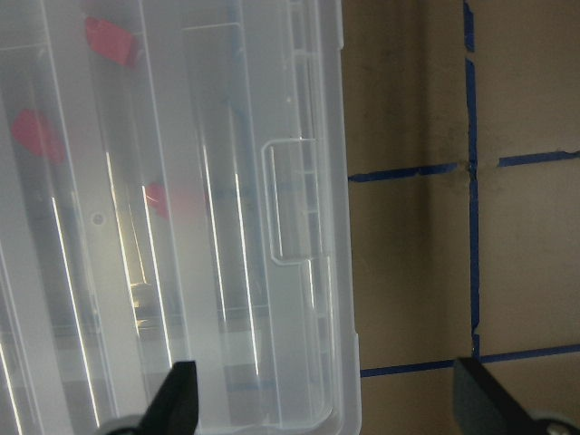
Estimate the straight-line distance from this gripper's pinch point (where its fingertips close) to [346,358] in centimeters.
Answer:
15.9

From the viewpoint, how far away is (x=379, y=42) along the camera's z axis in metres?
0.433

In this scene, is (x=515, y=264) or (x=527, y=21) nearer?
(x=527, y=21)

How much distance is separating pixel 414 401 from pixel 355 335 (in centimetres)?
28.1

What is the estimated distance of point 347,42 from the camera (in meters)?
0.432

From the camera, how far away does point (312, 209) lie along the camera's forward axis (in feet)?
0.947

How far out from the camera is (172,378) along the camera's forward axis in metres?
0.132

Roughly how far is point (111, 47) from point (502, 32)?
0.380 metres

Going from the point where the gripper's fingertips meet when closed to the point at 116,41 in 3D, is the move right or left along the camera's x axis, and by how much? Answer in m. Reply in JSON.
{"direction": "left", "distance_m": 0.130}

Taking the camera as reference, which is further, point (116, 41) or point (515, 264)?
point (515, 264)

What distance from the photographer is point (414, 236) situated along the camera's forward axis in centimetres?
47.6

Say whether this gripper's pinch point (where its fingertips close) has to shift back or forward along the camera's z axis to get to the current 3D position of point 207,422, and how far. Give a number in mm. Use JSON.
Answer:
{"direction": "forward", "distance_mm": 164}

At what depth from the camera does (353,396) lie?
0.319m

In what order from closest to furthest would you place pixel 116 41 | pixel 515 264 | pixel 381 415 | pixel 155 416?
pixel 155 416, pixel 116 41, pixel 515 264, pixel 381 415

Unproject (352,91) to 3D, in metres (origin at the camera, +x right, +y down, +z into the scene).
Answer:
(0.060, -0.130, 0.443)

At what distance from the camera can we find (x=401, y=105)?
447mm

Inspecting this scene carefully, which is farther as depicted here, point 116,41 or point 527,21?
point 527,21

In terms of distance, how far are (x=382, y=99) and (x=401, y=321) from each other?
257 mm

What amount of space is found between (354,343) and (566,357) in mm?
368

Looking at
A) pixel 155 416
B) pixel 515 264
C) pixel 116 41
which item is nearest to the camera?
pixel 155 416

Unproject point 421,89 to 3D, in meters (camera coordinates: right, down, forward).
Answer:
(0.134, -0.133, 0.444)

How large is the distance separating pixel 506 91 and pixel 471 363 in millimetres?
394

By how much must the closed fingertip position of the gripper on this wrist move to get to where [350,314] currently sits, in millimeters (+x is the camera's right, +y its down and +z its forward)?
(28, 12, 141)

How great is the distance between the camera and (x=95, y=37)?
0.910ft

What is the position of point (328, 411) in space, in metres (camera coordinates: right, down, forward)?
(0.025, 0.152, 0.323)

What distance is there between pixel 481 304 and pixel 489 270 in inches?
1.66

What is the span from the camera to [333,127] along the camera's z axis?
0.880 ft
